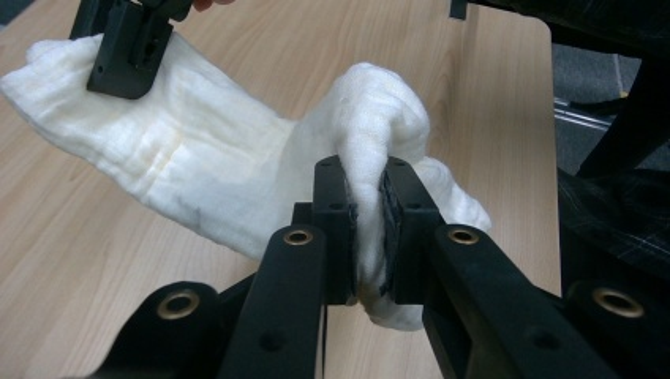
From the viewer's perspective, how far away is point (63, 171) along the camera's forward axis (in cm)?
29.7

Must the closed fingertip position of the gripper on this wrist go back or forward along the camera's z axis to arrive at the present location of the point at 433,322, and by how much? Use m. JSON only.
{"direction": "back", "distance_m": 0.038}

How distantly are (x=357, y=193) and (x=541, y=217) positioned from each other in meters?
0.27

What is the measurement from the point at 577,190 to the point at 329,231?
1.326 ft

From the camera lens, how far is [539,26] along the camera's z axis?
1.384ft

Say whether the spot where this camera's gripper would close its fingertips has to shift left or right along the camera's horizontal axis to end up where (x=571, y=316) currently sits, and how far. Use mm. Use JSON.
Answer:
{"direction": "right", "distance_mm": 31}

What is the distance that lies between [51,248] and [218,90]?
0.22 meters

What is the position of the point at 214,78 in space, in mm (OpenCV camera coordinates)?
(-55, -51, 158)

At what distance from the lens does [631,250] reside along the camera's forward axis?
1.091ft

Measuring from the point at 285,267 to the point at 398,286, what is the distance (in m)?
0.03

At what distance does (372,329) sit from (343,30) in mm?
328

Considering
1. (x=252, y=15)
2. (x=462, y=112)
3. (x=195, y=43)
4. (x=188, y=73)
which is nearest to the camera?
(x=188, y=73)

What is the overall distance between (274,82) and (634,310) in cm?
34.6

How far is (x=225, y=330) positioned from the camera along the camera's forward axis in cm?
6.2

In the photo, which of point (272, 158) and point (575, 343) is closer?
point (575, 343)

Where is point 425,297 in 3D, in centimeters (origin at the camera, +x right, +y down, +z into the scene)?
(2.2, 2.6, 8.1)

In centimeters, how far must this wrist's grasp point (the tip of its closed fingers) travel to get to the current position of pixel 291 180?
4.5

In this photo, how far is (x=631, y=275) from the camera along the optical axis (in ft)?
1.08

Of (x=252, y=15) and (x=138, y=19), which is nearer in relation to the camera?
(x=138, y=19)

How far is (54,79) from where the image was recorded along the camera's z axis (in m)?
0.12

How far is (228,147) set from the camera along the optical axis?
156 millimetres

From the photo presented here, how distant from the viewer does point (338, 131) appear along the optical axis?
0.381ft

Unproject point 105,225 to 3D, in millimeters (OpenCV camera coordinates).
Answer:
(-185, 29, 275)

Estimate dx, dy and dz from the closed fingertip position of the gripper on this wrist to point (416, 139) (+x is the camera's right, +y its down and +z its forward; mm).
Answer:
(19, -24, 9)

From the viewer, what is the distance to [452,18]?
0.42 meters

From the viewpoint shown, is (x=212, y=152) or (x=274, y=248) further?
(x=212, y=152)

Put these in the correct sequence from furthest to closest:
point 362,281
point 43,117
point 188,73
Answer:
point 188,73 > point 43,117 > point 362,281
